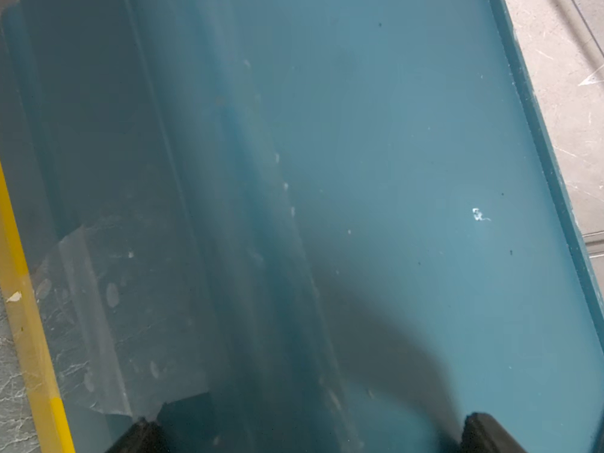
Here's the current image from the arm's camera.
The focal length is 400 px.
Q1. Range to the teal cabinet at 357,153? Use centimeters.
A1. 9.2

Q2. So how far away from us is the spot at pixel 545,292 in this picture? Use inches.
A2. 5.8

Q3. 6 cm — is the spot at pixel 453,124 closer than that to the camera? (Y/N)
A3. N

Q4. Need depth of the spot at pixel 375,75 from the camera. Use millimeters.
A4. 104

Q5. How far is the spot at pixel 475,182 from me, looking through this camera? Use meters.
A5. 0.128

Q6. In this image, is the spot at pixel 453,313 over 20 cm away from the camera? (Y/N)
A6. N

